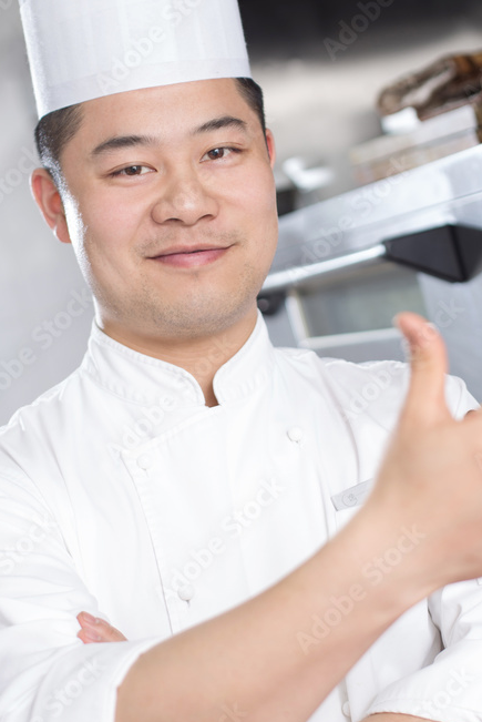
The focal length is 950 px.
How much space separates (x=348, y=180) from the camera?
2198 millimetres

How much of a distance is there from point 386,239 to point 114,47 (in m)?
0.56

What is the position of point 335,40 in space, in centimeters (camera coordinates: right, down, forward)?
(21, -72, 217)

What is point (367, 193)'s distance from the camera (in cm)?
151

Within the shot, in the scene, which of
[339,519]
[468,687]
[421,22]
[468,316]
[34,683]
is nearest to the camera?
[34,683]

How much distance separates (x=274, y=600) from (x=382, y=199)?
100 centimetres

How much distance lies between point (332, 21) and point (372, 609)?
5.97ft

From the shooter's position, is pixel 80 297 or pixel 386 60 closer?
pixel 386 60

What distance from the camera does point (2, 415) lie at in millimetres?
2412

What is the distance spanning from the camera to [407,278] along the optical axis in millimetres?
1579

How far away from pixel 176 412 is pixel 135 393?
6 centimetres

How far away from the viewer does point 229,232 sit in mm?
1019

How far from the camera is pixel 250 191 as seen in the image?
104cm

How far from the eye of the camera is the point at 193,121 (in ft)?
3.38

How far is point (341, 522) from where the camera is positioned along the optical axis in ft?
3.39

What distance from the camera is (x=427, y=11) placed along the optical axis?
200 cm

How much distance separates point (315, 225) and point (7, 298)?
3.37 feet

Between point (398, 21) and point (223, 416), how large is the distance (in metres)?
1.31

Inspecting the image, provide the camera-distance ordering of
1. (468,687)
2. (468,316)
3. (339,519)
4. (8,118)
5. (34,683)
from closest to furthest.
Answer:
1. (34,683)
2. (468,687)
3. (339,519)
4. (468,316)
5. (8,118)

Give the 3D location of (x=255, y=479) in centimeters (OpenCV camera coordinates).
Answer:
(2, 13, 105)

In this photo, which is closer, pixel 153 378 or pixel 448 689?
pixel 448 689

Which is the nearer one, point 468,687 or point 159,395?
point 468,687

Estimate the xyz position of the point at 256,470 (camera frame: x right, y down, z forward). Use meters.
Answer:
(0.02, 0.12, 1.05)
